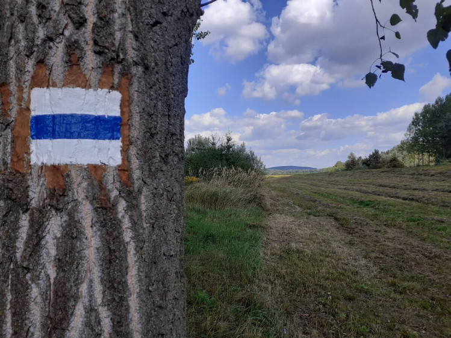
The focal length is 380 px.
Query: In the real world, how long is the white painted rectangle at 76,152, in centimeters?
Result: Maybe 12.6 centimeters.
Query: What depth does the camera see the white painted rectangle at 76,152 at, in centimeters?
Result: About 55.1 centimeters.
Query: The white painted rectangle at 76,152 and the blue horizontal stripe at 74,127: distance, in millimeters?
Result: Just about 37 millimeters.
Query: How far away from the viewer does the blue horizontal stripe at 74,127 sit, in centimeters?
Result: 55.5 centimeters, roughly.
